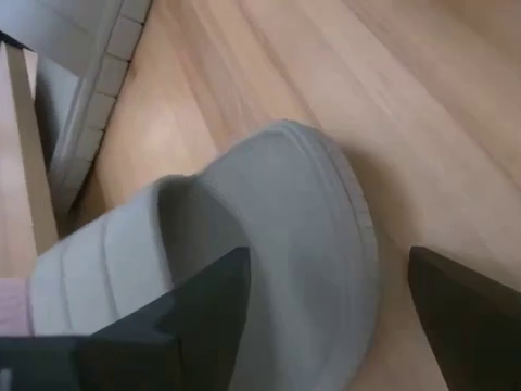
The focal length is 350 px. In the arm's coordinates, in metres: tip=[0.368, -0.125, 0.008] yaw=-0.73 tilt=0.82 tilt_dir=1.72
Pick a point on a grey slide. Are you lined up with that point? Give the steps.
Grey slide: pixel (272, 201)
Spot straight below the gripper: (336, 258)
Error right in the image ≈ -0.022 m
Error up in the image ≈ 0.018 m
Image right, in the arm's axes = (cos(yaw), sin(yaw)) = (cos(-0.73), sin(-0.73)) = (0.745, -0.667)
Image up, in the arm's axes = (-sin(yaw), cos(yaw)) = (0.667, 0.745)
Move = error right · image right + error up · image up = -0.022 · (0.745, -0.667) + 0.018 · (0.667, 0.745) = (-0.004, 0.028) m
Goal = tip + move = (0.368, -0.125) + (-0.004, 0.028) = (0.364, -0.097) m
Distance to move = √((-0.004)² + 0.028²) = 0.028 m
Lined up (within 0.02 m)? 0.028 ≥ 0.02, so no
